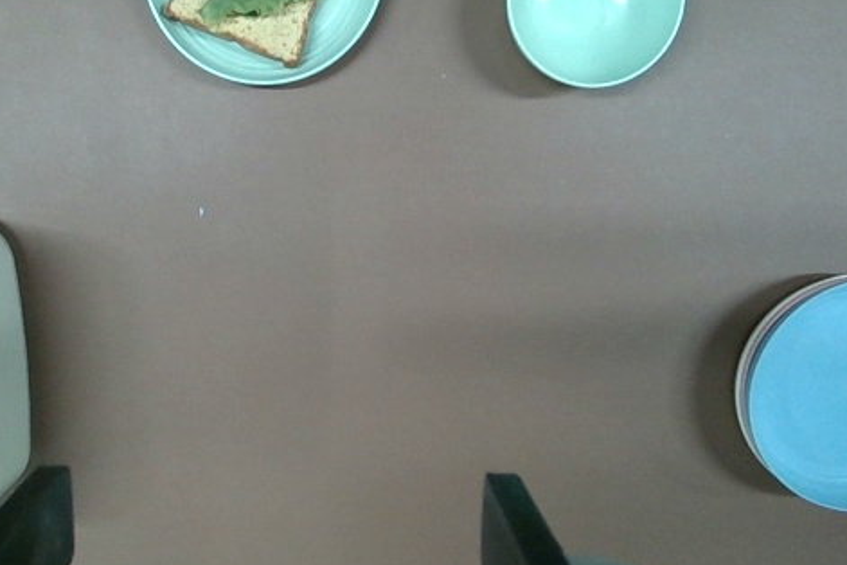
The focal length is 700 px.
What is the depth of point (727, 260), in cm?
60.1
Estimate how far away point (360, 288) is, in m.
0.612
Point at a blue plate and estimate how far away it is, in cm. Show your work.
Position in the image: (829, 393)
Endpoints: (812, 283), (812, 502)
Apparent size = 502 - 283 = 219 px
True size ≈ 19.4 cm
Depth = focal length × true size / apparent size = 700 × 19.4 / 219 = 62.0 cm
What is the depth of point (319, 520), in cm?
64.0
